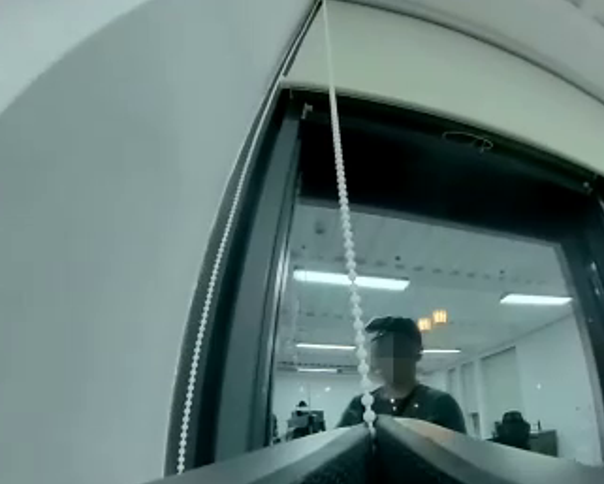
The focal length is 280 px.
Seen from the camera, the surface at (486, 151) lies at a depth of 53cm.
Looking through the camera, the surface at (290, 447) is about 8cm away.
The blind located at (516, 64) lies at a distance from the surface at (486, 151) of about 59cm.
